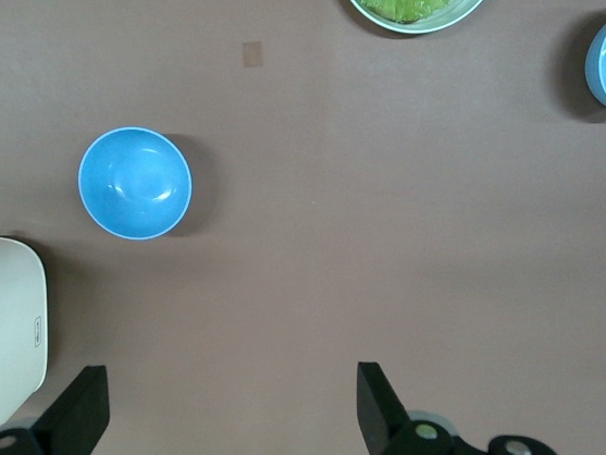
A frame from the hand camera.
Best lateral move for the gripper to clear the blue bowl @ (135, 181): right.
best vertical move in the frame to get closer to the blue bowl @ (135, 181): up
